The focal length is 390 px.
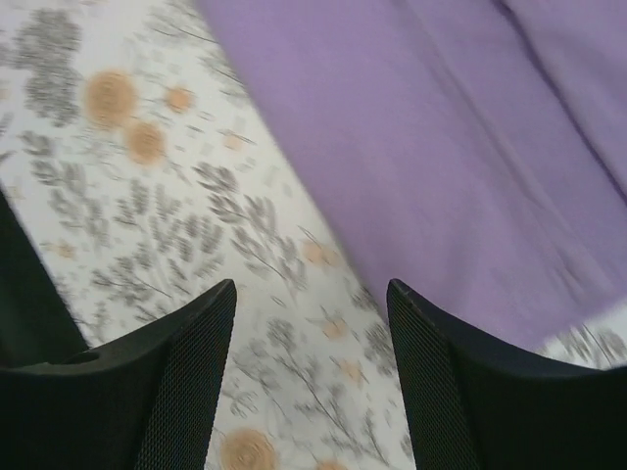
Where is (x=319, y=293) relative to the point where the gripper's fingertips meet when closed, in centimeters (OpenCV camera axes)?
(0.5, 1.4, 8.9)

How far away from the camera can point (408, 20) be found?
223mm

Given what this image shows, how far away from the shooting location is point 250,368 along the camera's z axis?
0.248 meters

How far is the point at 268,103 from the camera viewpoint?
24.1cm

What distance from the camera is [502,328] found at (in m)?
0.217

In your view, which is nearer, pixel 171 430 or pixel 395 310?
pixel 171 430

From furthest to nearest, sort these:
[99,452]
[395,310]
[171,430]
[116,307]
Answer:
[116,307]
[395,310]
[171,430]
[99,452]

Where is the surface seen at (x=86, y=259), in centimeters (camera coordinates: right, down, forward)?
(-16.1, 1.5, 27.0)

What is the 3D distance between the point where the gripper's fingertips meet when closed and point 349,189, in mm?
99

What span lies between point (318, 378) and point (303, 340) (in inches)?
1.00

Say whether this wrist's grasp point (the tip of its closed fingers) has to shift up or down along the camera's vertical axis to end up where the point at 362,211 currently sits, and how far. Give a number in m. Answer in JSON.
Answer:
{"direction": "up", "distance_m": 0.036}

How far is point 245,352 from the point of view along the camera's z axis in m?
0.248

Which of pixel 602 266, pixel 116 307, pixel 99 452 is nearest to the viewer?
pixel 99 452

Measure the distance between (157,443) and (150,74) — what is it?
249 mm

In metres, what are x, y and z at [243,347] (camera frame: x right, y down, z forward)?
(-0.046, 0.070, 0.249)

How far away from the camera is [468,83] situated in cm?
21.8

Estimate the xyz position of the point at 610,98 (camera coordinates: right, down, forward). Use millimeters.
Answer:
(159, -75, 203)

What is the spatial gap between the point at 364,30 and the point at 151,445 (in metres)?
0.234

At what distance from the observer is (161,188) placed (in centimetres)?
25.8

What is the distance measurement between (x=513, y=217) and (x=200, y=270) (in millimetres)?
194

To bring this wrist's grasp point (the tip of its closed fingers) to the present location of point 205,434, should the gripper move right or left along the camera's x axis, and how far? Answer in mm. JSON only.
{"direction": "left", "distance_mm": 30}

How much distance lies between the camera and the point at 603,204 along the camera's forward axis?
20.5 centimetres

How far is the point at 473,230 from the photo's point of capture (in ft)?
0.719

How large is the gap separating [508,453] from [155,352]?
0.222ft

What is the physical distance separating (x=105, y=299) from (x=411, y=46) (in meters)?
0.260

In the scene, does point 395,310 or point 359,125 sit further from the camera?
point 359,125

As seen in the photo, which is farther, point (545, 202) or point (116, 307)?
point (116, 307)
